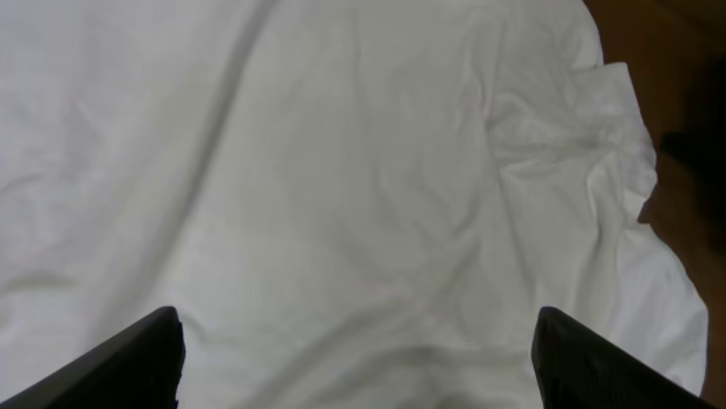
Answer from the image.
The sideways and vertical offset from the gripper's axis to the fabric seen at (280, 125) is 1.9 inches left and 0.9 inches down.
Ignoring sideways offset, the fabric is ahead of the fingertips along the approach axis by 7.3 inches.
